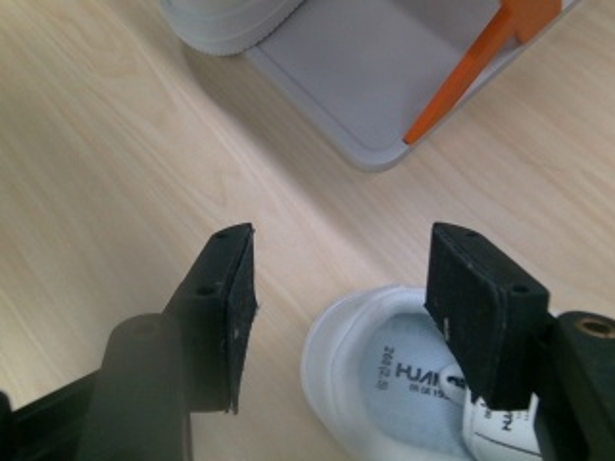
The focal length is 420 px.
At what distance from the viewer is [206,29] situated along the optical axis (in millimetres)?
281

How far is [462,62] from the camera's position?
0.753ft

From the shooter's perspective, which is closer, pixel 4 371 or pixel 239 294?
pixel 239 294

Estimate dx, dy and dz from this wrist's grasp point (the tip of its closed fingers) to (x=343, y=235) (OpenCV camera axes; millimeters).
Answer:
(15, -3, 159)

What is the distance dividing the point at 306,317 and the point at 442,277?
0.174 metres

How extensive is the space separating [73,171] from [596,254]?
13.98 inches

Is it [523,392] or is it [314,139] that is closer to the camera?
[523,392]

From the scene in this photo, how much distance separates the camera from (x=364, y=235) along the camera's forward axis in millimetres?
270

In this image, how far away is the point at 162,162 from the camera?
11.69 inches

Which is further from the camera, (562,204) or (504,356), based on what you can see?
(562,204)

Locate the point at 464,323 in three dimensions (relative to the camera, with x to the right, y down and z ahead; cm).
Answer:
(3.2, 1.9, 8.6)

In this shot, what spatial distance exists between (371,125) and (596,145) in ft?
0.479

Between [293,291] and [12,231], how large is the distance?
0.208 meters

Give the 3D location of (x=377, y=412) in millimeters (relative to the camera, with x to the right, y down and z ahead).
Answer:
(34, 87, 200)

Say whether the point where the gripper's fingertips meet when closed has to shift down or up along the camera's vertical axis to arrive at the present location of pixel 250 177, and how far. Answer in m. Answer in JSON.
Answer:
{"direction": "up", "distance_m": 0.043}

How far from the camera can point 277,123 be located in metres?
0.295

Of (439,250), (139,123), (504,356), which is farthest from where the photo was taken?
(139,123)

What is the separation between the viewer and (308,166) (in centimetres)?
28.5

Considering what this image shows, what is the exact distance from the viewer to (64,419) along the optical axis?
0.061 meters

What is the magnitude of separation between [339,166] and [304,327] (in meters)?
0.109

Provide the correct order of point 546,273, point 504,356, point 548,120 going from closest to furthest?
point 504,356, point 546,273, point 548,120

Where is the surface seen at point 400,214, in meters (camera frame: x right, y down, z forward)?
(0.060, -0.011, 0.271)

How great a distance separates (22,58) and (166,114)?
13.8 cm

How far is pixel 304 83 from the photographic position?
0.291 metres

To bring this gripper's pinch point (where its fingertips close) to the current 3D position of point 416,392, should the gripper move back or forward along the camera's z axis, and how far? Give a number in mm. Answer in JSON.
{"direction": "forward", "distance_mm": 91}

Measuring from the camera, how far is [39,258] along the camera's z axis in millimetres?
289

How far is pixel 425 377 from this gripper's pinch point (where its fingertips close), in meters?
0.124
